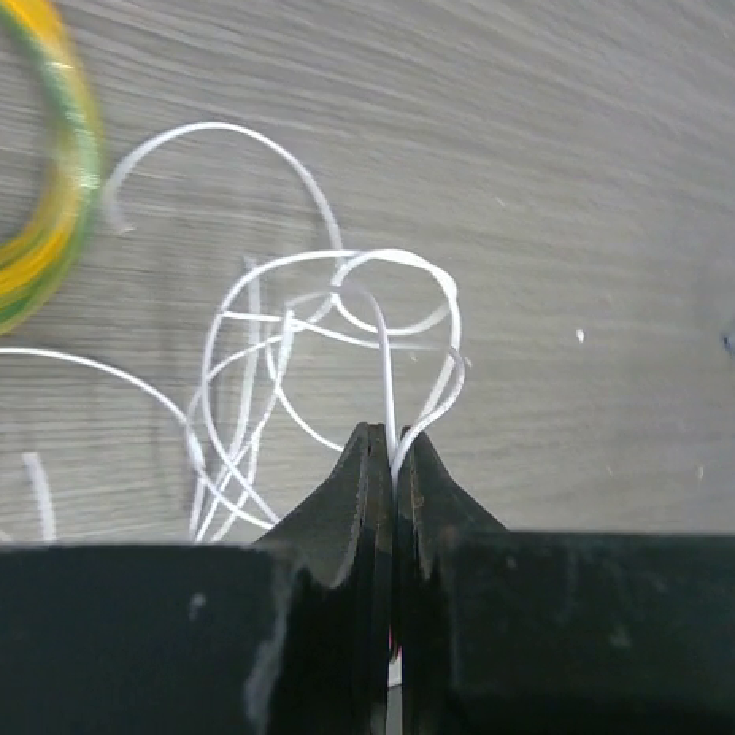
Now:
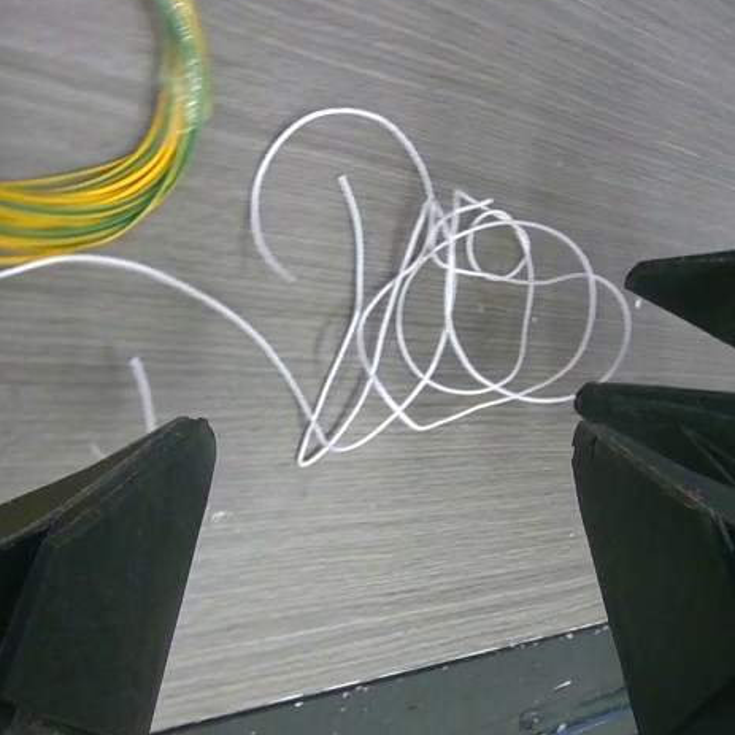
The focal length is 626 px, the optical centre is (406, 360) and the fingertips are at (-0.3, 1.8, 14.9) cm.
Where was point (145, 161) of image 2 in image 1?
[31, 245]
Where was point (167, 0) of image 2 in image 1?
[49, 74]
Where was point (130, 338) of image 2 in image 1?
[33, 421]
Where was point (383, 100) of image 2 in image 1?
[302, 152]
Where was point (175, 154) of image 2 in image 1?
[65, 237]
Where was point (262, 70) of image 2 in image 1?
[166, 132]
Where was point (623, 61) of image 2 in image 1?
[570, 87]
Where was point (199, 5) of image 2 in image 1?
[89, 68]
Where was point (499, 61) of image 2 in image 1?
[431, 98]
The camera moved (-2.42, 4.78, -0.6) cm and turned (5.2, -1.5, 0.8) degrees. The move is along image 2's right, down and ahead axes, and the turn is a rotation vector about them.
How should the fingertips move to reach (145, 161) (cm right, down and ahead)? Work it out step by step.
In image 1: (31, 245)
Lens distortion: small
With the camera's turn undone = (31, 245) rotated by (-5.2, 1.5, -0.8) degrees = (56, 309)
Disparity in y = 309 − 161 = 148 px
Pixels from centre = 309 − 360 = -51 px
Depth = (focal length × move down − pixels from centre × move ahead) / disparity = (626 × 4.78 − (-51) × (-0.6)) / 148 = (2992.28 − 30.6) / 148 = 2961.68 / 148 = 20.0 cm
Right of the camera = (x − centre x) × depth / focal length = (145 − 406) × 20.0 / 626 = -8.3 cm
Down from the camera = (y − centre y) × depth / focal length = (161 − 360) × 20.0 / 626 = -6.4 cm
From the fingertips = (right, down, depth) − fingertips = (-8.3, -6.4, 20.0) − (-0.3, 1.8, 14.9) = (-8.0, -8.2, 5.1) cm
Would closing now pinch that exact spot? no
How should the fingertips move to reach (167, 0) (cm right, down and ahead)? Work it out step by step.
In image 1: (49, 74)
Lens distortion: small
With the camera's turn undone = (49, 74) rotated by (-5.2, 1.5, -0.8) degrees = (79, 148)
Disparity in y = 148 − 0 = 148 px
Pixels from centre = 148 − 360 = -212 px
Depth = (focal length × move down − pixels from centre × move ahead) / disparity = (626 × 4.78 − (-212) × (-0.6)) / 148 = (2992.28 − 127.2) / 148 = 2865.08 / 148 = 19.4 cm
Right of the camera ≈ -7.5 cm
Down from the camera ≈ -11.4 cm
From the fingertips = (right, down, depth) − fingertips = (-7.5, -11.4, 19.4) − (-0.3, 1.8, 14.9) = (-7.2, -13.2, 4.5) cm
Would closing now pinch that exact spot? no
